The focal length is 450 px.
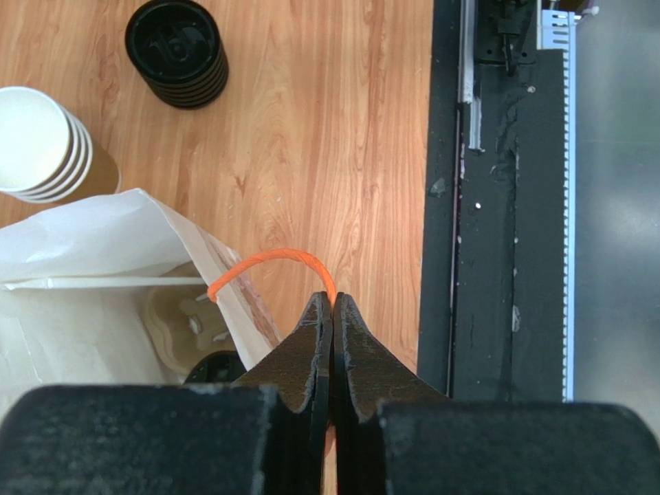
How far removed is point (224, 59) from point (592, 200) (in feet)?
1.397

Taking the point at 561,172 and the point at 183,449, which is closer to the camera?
the point at 183,449

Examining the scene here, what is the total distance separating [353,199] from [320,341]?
1.313ft

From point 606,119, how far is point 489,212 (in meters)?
0.176

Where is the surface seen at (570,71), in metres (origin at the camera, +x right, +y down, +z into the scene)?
(0.277, -0.203, 0.509)

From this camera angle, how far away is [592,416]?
0.031m

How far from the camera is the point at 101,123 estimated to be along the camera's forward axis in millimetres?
500

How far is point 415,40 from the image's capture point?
517mm

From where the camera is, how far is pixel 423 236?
49.5cm

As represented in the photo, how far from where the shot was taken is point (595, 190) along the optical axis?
1.610 feet

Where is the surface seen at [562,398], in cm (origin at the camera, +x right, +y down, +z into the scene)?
(24.4, 15.9, 46.2)

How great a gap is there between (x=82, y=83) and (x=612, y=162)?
60.4 centimetres

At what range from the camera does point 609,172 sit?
49.4 cm

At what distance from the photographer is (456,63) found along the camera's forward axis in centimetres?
52.4

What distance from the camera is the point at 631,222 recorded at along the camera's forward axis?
0.487 metres

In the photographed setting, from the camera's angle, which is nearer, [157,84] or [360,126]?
[157,84]

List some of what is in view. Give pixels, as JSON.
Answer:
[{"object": "bag", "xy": [64, 247]}, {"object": "black round lid", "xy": [216, 368]}, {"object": "pulp carrier", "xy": [184, 321]}]

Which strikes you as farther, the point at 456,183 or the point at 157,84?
the point at 456,183
